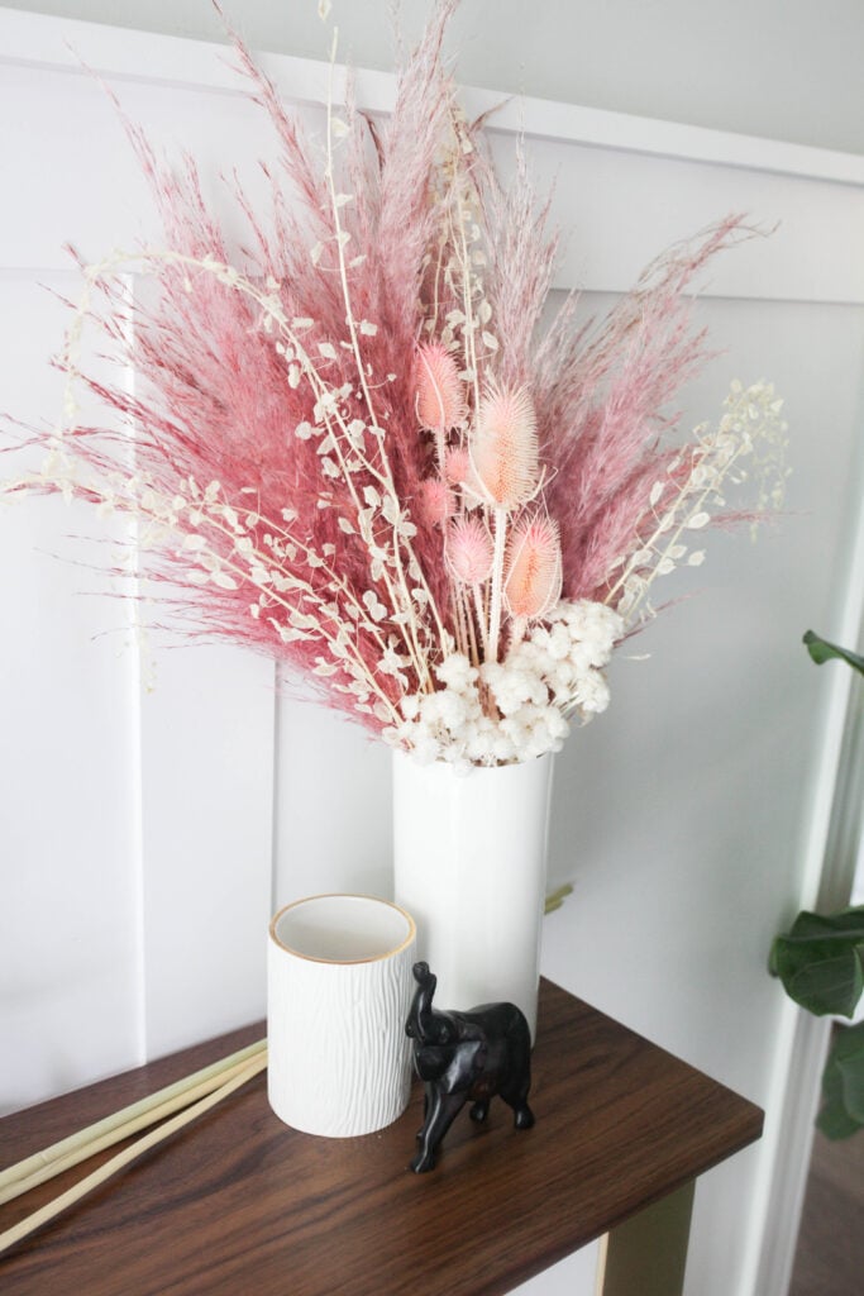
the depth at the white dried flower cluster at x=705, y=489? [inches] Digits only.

51

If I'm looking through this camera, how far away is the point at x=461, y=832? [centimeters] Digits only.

129

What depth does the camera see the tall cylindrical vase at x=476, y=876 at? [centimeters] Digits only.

130

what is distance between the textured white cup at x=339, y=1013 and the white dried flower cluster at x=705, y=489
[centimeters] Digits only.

45

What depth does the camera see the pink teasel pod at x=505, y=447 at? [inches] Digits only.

46

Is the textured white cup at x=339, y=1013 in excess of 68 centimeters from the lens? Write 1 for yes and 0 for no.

1

